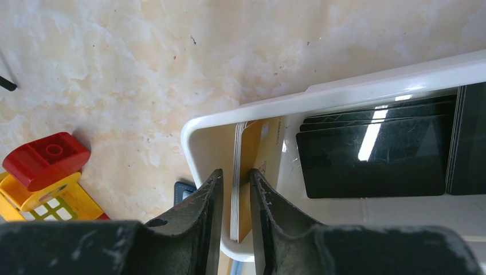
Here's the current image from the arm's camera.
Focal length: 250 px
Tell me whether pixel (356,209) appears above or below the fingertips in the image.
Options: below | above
below
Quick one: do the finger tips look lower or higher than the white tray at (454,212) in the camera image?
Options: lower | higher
higher
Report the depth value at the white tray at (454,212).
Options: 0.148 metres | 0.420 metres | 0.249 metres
0.148 metres
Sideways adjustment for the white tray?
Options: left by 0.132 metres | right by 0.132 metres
right by 0.132 metres
